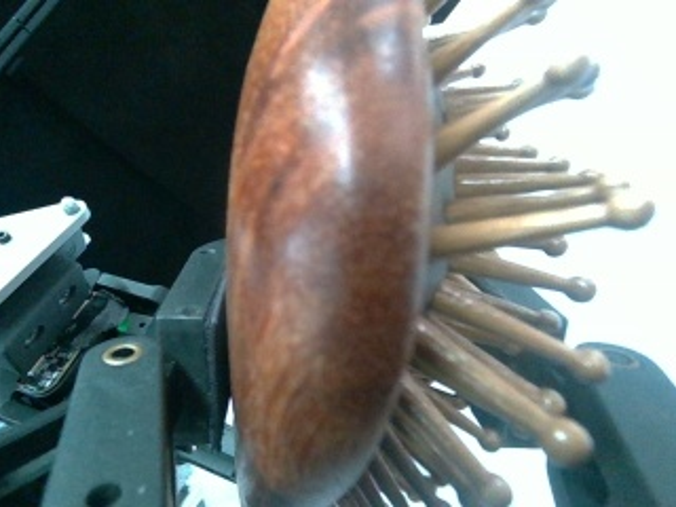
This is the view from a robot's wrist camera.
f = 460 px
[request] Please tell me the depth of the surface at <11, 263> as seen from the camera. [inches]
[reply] 5.9 in, roughly.
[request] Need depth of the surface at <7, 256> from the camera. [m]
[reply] I'd estimate 0.150 m.
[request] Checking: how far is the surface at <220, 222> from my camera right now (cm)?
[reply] 120.8 cm, roughly.
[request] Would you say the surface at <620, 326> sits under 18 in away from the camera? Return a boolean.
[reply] true
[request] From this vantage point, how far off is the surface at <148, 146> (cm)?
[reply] The surface at <148, 146> sits about 105.3 cm away.
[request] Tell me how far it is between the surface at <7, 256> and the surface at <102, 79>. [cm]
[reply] Best guess: 96.9 cm.
